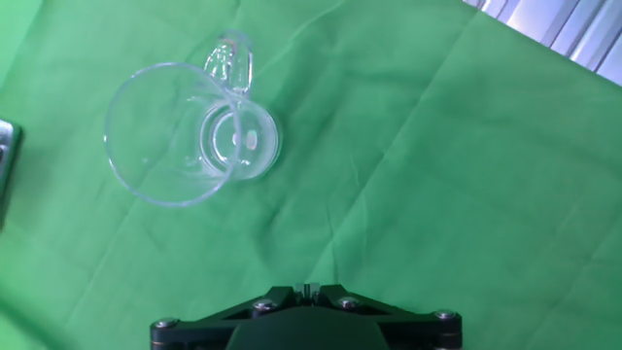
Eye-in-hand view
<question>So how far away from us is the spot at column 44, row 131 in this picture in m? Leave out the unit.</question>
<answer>0.439</answer>
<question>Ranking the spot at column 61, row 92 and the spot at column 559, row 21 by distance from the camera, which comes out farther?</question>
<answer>spot at column 61, row 92</answer>
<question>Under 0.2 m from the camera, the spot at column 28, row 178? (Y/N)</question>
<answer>N</answer>
